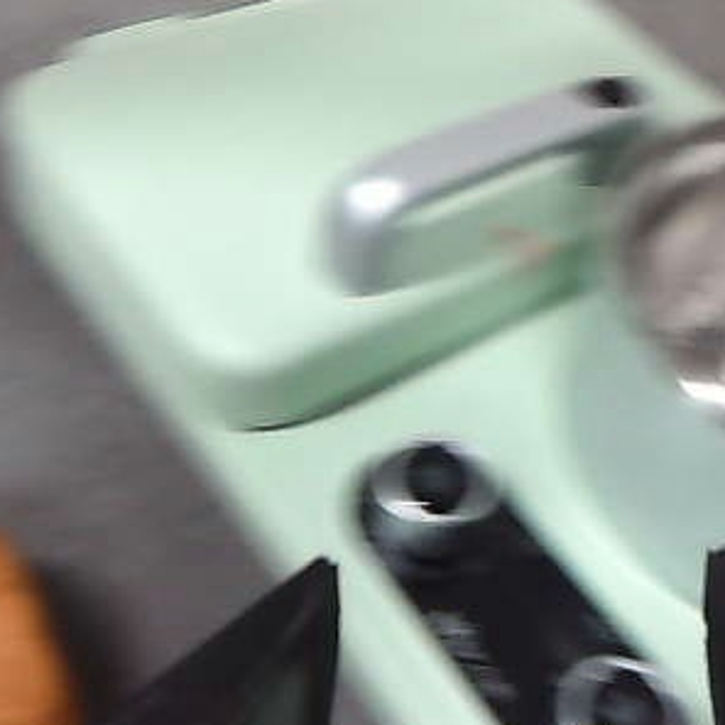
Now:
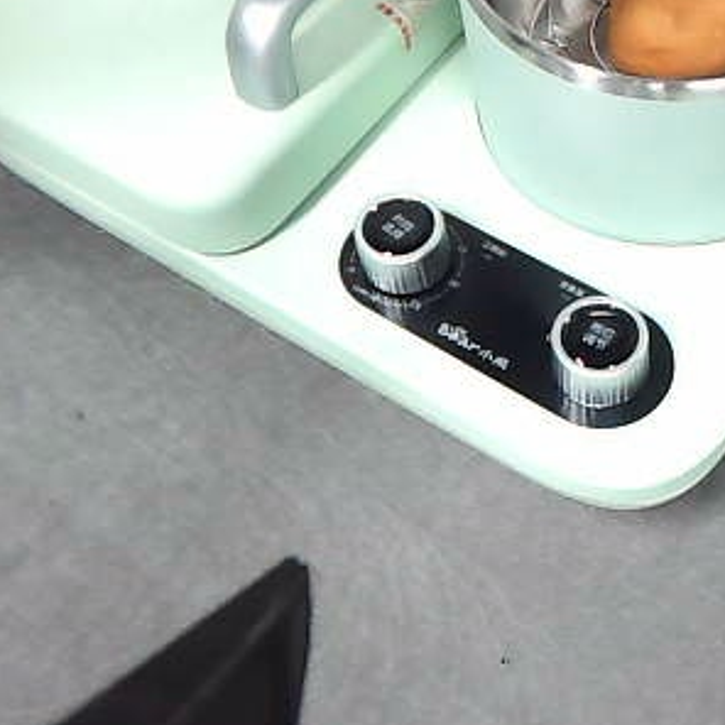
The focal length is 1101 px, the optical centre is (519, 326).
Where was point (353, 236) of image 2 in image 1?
[378, 465]
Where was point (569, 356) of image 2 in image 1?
[571, 719]
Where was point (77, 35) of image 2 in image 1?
[174, 134]
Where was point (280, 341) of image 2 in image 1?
[240, 536]
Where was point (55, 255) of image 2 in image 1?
[41, 342]
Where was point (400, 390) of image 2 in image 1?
[355, 667]
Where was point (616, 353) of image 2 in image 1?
out of view
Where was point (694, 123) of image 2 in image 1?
out of view
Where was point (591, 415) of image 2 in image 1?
out of view
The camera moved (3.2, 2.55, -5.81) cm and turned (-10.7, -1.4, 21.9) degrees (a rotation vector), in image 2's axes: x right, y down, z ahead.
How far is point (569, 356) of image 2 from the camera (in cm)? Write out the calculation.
Match in image 1: (571, 719)
Lens distortion: small
Without the rotation = (571, 719) rotated by (10.7, 1.4, -21.9) degrees = (694, 455)
Shift in x = 694 - 569 = 125 px
Pixels from centre = 694 - 519 = 175 px
Depth = (focal length * move right - pixels from centre * move ahead) / shift = (1101 * 3.2 - 175 * (-5.81)) / 125 = (3523.2 - (-1016.75)) / 125 = 4539.95 / 125 = 36.3 cm
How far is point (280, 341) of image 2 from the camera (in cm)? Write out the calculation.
Match in image 1: (240, 536)
Lens distortion: small
Without the rotation = (240, 536) rotated by (10.7, 1.4, -21.9) degrees = (332, 413)
Shift in y = 413 - 341 = 72 px
Pixels from centre = 413 - 326 = 87 px
Depth = (focal length * move down - pixels from centre * move ahead) / shift = (1101 * 2.55 - 87 * (-5.81)) / 72 = (2807.55 - (-505.47)) / 72 = 3313.02 / 72 = 46.0 cm
